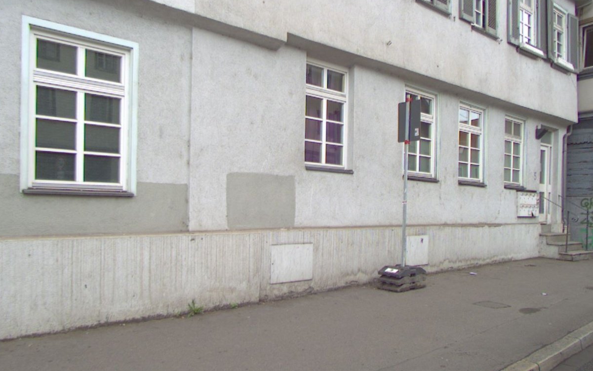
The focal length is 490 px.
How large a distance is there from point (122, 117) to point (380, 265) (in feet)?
16.0

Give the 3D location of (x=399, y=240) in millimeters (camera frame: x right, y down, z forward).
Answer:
(1804, 930, 8724)

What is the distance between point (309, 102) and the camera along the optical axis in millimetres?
7945

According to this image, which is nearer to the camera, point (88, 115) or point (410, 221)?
point (88, 115)

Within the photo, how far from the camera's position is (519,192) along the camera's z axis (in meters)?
12.2

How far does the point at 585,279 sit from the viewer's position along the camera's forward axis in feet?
30.7

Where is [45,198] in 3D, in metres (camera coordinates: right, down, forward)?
(-2.56, 0.13, 4.84)

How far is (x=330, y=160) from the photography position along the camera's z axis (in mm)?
8312

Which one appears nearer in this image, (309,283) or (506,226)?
(309,283)

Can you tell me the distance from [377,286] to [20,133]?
18.0 feet

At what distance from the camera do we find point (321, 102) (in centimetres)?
792

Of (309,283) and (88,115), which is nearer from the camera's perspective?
(88,115)

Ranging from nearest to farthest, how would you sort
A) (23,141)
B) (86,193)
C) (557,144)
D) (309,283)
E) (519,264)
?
(23,141), (86,193), (309,283), (519,264), (557,144)

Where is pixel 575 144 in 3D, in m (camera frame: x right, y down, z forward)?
(8.14, -1.15, 14.95)

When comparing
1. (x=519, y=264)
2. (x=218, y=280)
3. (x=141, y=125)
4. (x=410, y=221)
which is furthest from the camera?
(x=519, y=264)

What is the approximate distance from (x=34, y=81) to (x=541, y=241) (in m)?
12.3

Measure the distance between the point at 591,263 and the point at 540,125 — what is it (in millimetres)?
3505

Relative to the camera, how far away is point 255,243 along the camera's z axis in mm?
6477

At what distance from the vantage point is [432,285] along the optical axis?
8.14 m

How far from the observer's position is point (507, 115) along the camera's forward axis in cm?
1184

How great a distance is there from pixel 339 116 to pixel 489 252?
514 centimetres

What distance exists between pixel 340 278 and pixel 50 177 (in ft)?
14.7

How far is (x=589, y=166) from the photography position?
48.0ft
